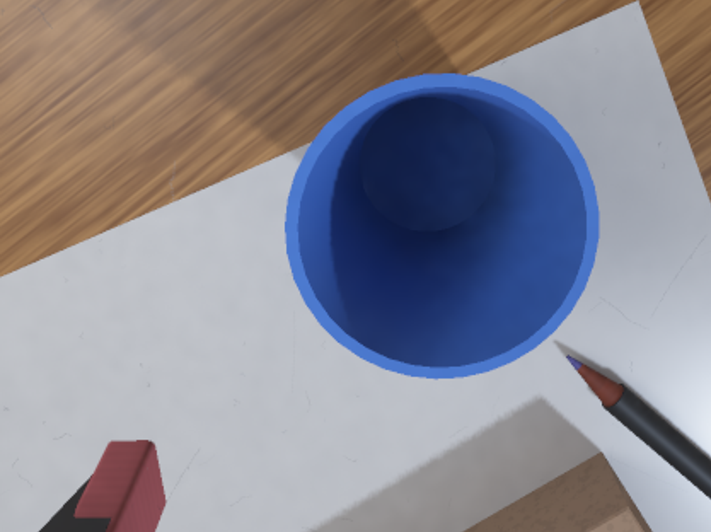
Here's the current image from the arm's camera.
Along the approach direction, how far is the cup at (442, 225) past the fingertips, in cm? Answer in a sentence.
Moving straight along its axis, the tool tip reaches the level of the cup at (442, 225) after 17.9 centimetres.
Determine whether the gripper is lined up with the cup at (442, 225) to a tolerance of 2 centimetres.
No.
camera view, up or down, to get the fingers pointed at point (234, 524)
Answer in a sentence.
Going by the hand-eye camera, the hand must shift toward point (234, 524) down.
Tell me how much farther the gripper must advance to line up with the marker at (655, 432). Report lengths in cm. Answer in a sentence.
The forward offset of the marker at (655, 432) from the gripper's fingertips along the tool axis is 15.9 centimetres.
